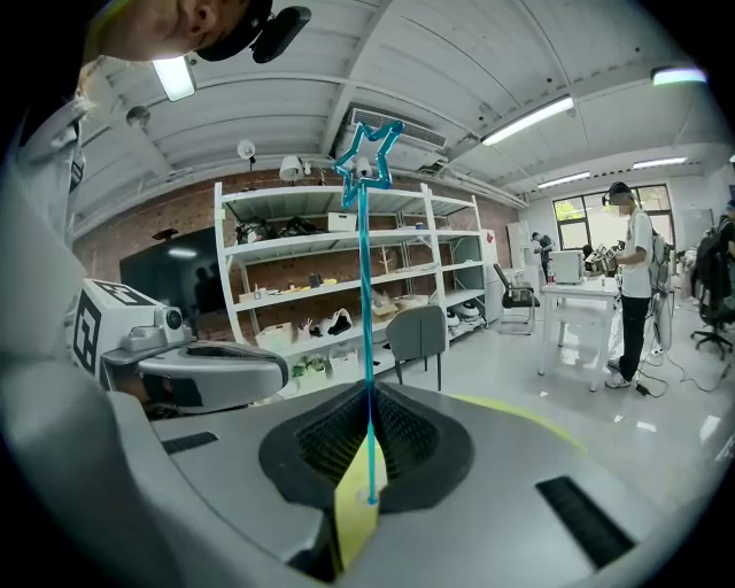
Determine whether the spot at 515,186 or the spot at 482,263 is closer to the camera. Answer in a sentence.
The spot at 482,263 is nearer the lens.
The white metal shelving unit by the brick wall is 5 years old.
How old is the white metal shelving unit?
5 years old
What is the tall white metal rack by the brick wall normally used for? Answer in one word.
Storage
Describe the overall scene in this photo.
This is a bright indoor workspace with a white ceiling, strip lights and a shiny pale floor. White metal shelves filled with assorted items stand against a brick wall, and a person in a white top and dark trousers stands at a table on the right. In the foreground, a grey and black gripper is close to the camera, with a blue stick topped by a star outline rising in front of it.
Find the depth of the spot at 284,144. Tell me briefly.
Approximately 5.3 feet.
Need depth of the spot at 342,320 from the camera. Answer in a sentence.
It's about 5.1 feet away.
What's the z-distance of the chair at 418,335 from the camera? Answer in a sentence.
I'd estimate 3.8 feet.
